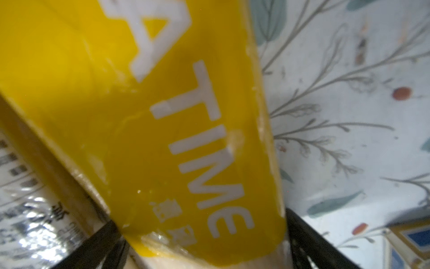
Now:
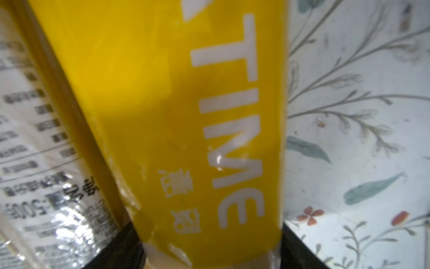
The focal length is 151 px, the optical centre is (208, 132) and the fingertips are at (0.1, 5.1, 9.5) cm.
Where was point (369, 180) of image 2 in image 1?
[330, 197]
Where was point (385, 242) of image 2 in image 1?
[348, 248]
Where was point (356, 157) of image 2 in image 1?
[317, 178]
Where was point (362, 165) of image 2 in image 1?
[323, 184]
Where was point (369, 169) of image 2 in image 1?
[330, 188]
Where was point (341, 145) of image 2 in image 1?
[302, 167]
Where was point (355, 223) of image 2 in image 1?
[319, 233]
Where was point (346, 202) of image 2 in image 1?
[309, 216]
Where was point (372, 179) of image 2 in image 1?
[333, 196]
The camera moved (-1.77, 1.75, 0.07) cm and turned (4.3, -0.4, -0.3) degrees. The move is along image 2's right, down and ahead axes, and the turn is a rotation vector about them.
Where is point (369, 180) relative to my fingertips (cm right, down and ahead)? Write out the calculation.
Match in image 1: (330, 197)
Lens distortion: small
Without the rotation = (330, 197) rotated by (-4.3, 0.4, 0.3) degrees = (336, 212)
Disparity in x = 336 − 369 = -33 px
Pixels from centre = 336 − 208 = 128 px
Depth = (focal length × move right − pixels from centre × move ahead) ÷ disparity = (151 × (-1.77) − 128 × 0.07) ÷ (-33) = (-267.27 − 8.96) ÷ (-33) = -276.23 ÷ (-33) = 8.4 cm
Right of the camera ≈ 9.0 cm
Down from the camera ≈ 2.5 cm
Offset = (right, down, depth) − fingertips = (9.0, 2.5, 8.4) − (0.1, 5.1, 9.5) = (8.9, -2.6, -1.1) cm
Would the fingertips close on that exact spot? no
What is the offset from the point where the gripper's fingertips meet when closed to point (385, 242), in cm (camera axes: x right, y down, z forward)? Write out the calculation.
Match in image 1: (348, 248)
Lens distortion: small
Without the rotation = (348, 248) rotated by (-4.3, 0.4, 0.3) degrees = (358, 269)
Disparity in x = 358 − 385 = -27 px
Pixels from centre = 358 − 208 = 150 px
Depth = (focal length × move right − pixels from centre × move ahead) ÷ disparity = (151 × (-1.77) − 150 × 0.07) ÷ (-27) = (-267.27 − 10.5) ÷ (-27) = -277.77 ÷ (-27) = 10.3 cm
Right of the camera ≈ 12.1 cm
Down from the camera ≈ 7.0 cm
Offset = (right, down, depth) − fingertips = (12.1, 7.0, 10.3) − (0.1, 5.1, 9.5) = (12.0, 1.9, 0.8) cm
Would the fingertips close on that exact spot? no
